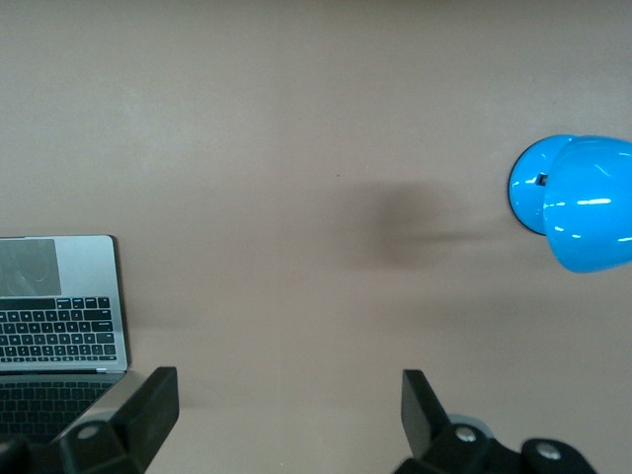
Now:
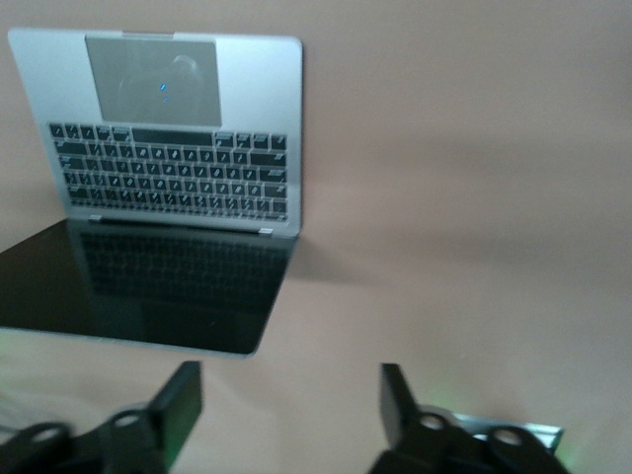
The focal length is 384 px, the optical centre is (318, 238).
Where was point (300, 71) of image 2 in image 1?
[113, 255]
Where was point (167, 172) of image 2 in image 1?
[20, 330]
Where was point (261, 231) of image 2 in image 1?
[97, 370]
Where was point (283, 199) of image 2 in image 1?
[112, 344]
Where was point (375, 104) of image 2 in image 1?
[169, 271]
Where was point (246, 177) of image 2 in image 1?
[82, 329]
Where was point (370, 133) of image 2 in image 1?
[169, 290]
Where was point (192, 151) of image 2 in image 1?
[39, 313]
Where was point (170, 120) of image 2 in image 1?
[22, 293]
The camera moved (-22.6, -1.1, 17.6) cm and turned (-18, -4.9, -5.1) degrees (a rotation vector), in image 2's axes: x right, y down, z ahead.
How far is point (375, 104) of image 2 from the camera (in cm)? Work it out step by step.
Same point in image 1: (169, 271)
Lens distortion: small
Corrected for the turn = (169, 271) rotated by (18, 4.9, 5.1) degrees = (205, 138)
Parallax in x = 205 − 375 = -170 px
Pixels from centre = 205 − 318 = -113 px
Depth = (focal length × move right − pixels from centre × move ahead) ÷ parallax = (384 × (-22.6) − (-113) × 17.6) ÷ (-170) = (-8678.4 − (-1988.8)) ÷ (-170) = -6689.6 ÷ (-170) = 39.4 cm
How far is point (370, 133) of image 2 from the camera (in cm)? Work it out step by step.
Same point in image 1: (169, 290)
Lens distortion: small
Corrected for the turn = (169, 290) rotated by (18, 4.9, 5.1) degrees = (206, 157)
Parallax in x = 206 − 370 = -164 px
Pixels from centre = 206 − 318 = -112 px
Depth = (focal length × move right − pixels from centre × move ahead) ÷ parallax = (384 × (-22.6) − (-112) × 17.6) ÷ (-164) = (-8678.4 − (-1971.2)) ÷ (-164) = -6707.2 ÷ (-164) = 40.9 cm
